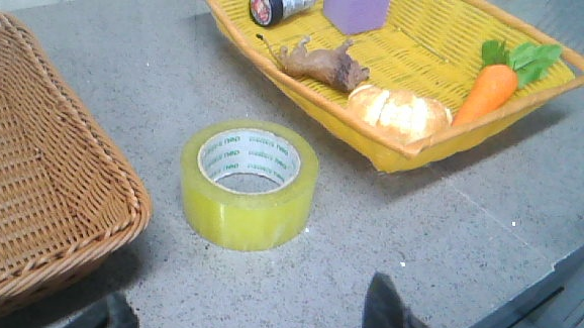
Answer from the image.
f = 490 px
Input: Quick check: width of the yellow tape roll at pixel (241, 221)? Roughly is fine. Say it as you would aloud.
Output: ten centimetres
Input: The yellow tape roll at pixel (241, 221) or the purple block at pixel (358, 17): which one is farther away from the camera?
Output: the purple block
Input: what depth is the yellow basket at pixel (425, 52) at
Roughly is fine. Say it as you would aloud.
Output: sixty-two centimetres
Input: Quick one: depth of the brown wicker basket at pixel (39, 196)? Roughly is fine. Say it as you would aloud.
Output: forty centimetres
